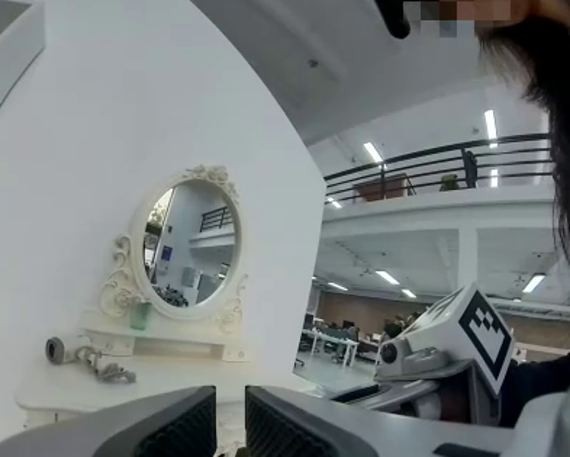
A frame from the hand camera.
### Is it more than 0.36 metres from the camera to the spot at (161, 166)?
yes

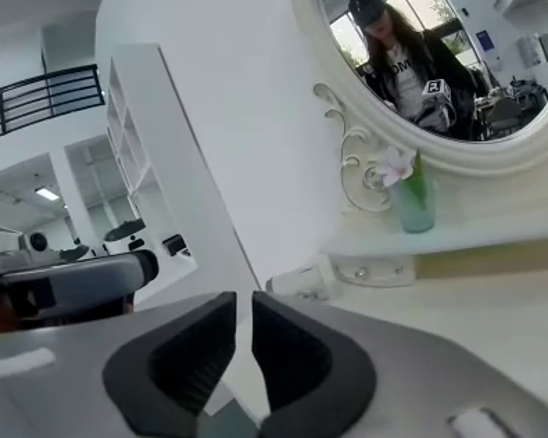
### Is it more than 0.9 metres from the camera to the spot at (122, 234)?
yes

